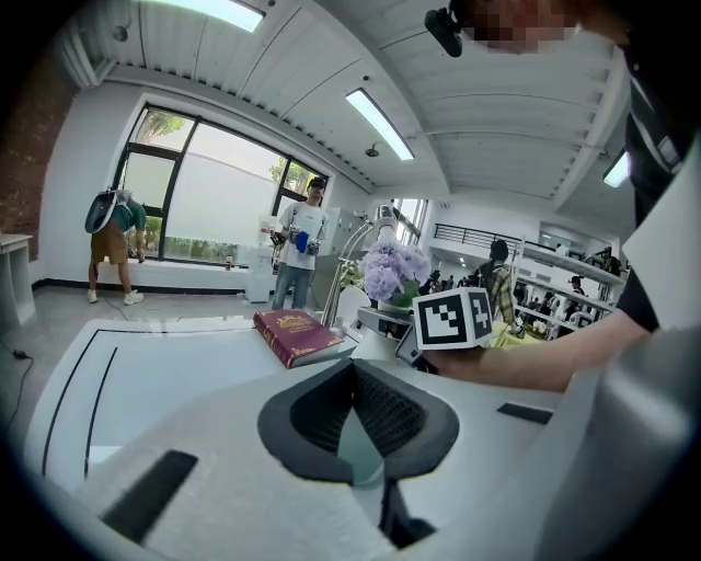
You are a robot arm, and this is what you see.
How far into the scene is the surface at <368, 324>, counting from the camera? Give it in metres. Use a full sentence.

From the lens, the surface at <368, 324> is about 0.262 metres away.

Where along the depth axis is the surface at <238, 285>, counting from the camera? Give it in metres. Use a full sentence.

The depth of the surface at <238, 285> is 2.346 metres.

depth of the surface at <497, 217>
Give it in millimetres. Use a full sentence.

Looking through the camera, the surface at <497, 217> is about 3121 millimetres away.

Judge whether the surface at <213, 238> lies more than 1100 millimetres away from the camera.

Yes

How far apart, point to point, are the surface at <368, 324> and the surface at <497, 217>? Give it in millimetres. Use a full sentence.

The 3D distance between the surface at <368, 324> and the surface at <497, 217> comes to 4832 millimetres.

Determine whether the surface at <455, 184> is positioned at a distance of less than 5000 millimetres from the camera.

Yes

